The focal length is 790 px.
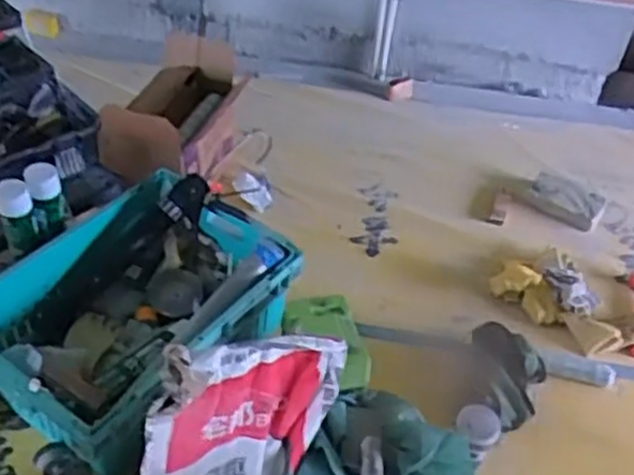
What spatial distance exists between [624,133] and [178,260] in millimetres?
1307

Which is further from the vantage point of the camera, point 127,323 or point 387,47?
point 387,47

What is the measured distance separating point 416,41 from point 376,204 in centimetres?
61.1

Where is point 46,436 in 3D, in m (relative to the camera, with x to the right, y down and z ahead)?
(-0.518, 0.383, 1.504)

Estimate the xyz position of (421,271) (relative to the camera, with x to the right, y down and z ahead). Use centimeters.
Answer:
(24.8, 8.2, 187.7)

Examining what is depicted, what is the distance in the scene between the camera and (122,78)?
2322mm

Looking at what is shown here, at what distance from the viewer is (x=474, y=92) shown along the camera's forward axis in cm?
238.1

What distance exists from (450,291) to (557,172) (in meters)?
0.508

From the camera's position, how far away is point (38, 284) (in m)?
1.576

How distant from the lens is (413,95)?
2.378 metres

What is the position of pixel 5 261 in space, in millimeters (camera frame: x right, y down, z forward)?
(-706, 54, 1786)

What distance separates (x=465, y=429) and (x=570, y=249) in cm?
63.1

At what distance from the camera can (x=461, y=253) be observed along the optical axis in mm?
1925

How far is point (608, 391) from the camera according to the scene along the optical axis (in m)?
1.640

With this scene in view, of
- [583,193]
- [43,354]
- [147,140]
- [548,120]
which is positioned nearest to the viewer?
[43,354]

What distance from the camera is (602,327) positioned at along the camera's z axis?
5.728 ft

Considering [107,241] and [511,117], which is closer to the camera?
[107,241]

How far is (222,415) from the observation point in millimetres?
1177

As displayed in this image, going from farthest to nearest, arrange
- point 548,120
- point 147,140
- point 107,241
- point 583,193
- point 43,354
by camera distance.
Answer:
1. point 548,120
2. point 583,193
3. point 147,140
4. point 107,241
5. point 43,354

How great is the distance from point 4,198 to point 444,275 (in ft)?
3.231

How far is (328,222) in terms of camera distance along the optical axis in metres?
1.996

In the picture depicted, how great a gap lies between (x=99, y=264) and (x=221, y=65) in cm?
68.9
